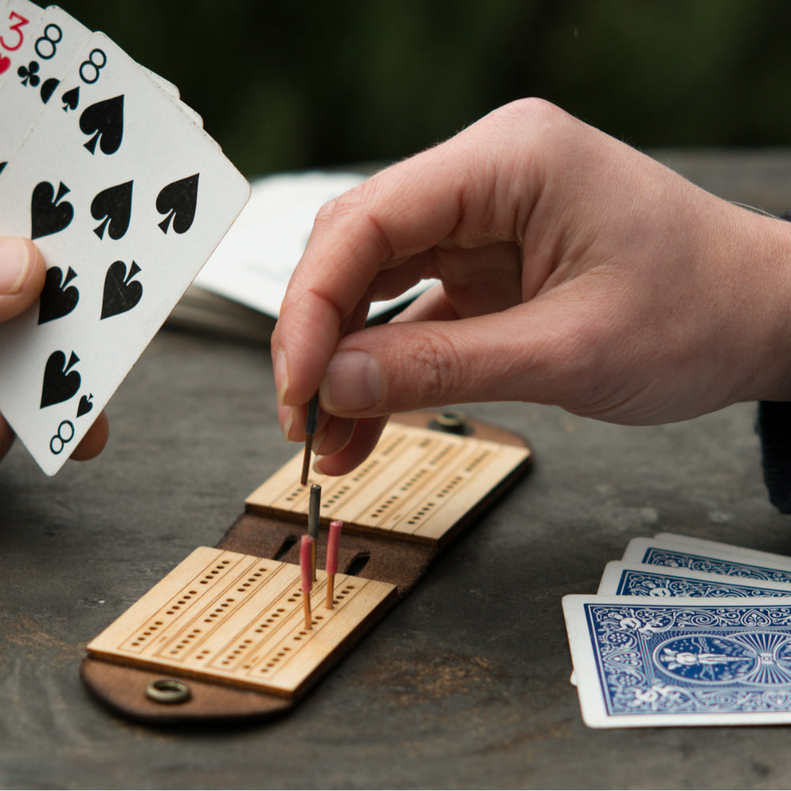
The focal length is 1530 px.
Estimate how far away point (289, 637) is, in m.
0.395
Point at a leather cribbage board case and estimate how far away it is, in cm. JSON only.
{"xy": [260, 592], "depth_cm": 41.5}
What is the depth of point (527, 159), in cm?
41.4
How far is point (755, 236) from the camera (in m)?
0.438
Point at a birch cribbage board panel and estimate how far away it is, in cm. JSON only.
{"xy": [240, 622], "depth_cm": 40.0}
